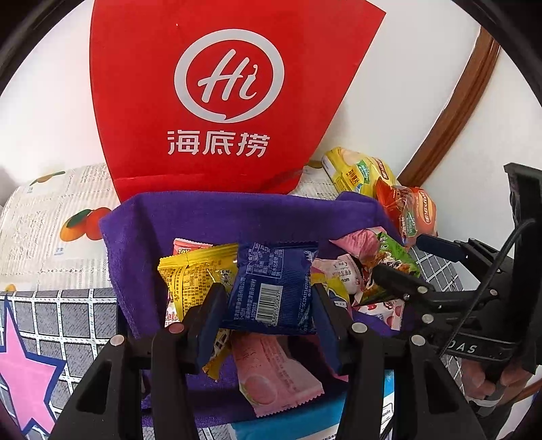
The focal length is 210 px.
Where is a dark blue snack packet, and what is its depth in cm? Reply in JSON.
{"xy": [274, 288], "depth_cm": 11.3}
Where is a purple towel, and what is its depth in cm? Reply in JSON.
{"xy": [210, 217], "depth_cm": 21.0}
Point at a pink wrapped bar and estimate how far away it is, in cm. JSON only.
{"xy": [274, 376], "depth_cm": 10.6}
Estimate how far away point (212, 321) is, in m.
0.09
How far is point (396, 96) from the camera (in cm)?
28.9
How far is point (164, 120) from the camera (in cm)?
13.7
